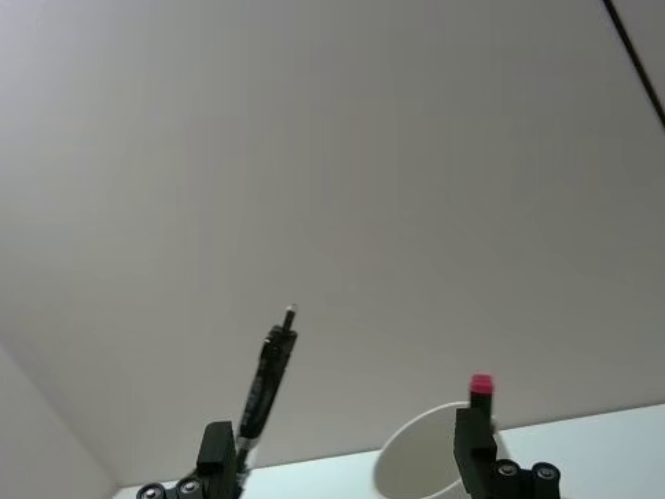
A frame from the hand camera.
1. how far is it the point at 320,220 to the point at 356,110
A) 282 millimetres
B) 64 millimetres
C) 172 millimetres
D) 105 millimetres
D
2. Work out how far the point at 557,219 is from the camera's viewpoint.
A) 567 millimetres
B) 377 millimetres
B
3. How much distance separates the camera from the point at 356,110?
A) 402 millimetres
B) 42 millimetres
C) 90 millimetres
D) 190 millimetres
A
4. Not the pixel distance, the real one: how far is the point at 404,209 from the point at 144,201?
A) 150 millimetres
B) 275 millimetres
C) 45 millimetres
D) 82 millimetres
B
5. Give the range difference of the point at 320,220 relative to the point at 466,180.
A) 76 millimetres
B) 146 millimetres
A
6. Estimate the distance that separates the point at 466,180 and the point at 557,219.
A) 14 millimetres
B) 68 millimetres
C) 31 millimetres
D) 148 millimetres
B
